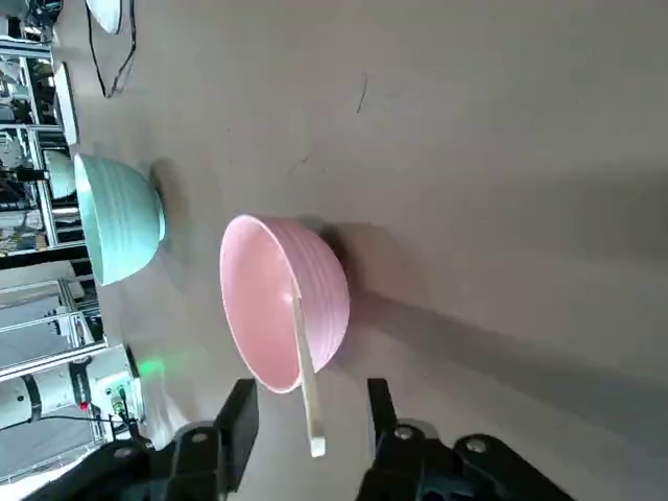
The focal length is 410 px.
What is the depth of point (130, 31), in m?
0.608
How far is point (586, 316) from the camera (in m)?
0.160
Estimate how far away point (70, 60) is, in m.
1.128
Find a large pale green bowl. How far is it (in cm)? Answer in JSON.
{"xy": [119, 203], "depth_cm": 54.2}
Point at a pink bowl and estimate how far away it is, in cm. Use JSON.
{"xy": [269, 255], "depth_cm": 31.3}
